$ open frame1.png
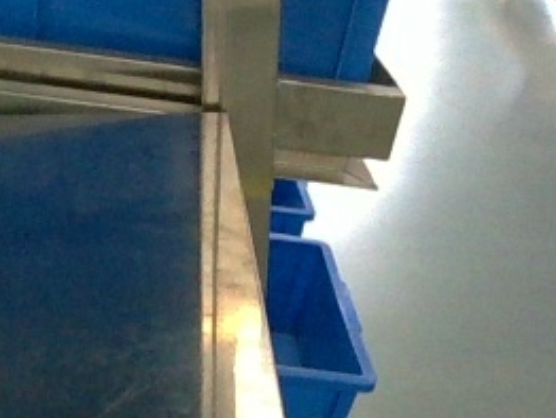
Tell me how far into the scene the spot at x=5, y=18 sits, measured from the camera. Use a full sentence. The depth of the spot at x=5, y=18 is 0.795 m.
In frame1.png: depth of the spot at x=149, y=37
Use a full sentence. The camera sees the spot at x=149, y=37 at a depth of 0.812 m.
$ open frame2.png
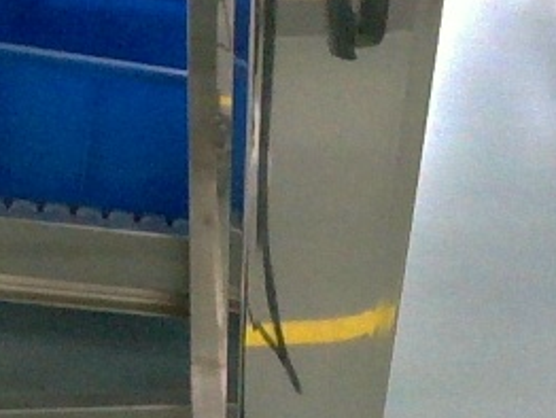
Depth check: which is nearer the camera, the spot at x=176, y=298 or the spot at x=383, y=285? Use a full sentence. When the spot at x=176, y=298 and the spot at x=383, y=285 are compared by distance to the camera, the closer is the spot at x=383, y=285.
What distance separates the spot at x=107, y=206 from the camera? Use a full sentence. The spot at x=107, y=206 sits 0.928 m from the camera.
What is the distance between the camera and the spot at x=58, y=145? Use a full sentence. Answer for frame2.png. The camera is separated from the spot at x=58, y=145 by 0.882 m.
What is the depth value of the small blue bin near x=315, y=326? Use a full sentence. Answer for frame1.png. The distance between the lens and the small blue bin near x=315, y=326 is 1.349 m.
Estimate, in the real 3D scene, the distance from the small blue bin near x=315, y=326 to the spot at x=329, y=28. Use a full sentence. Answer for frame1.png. Measured point to point, the small blue bin near x=315, y=326 and the spot at x=329, y=28 are 0.638 m apart.
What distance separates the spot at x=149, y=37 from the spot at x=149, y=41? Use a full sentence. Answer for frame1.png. The real-world distance between the spot at x=149, y=37 and the spot at x=149, y=41 is approximately 0.004 m.
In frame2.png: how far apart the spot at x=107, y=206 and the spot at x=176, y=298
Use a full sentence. The real-world distance between the spot at x=107, y=206 and the spot at x=176, y=298 is approximately 0.128 m.
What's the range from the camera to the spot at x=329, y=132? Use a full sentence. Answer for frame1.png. The depth of the spot at x=329, y=132 is 0.838 m.
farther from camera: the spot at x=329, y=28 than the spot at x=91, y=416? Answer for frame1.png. yes
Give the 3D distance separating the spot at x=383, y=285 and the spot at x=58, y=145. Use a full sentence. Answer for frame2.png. The estimated distance from the spot at x=58, y=145 to the spot at x=383, y=285 is 0.739 m.
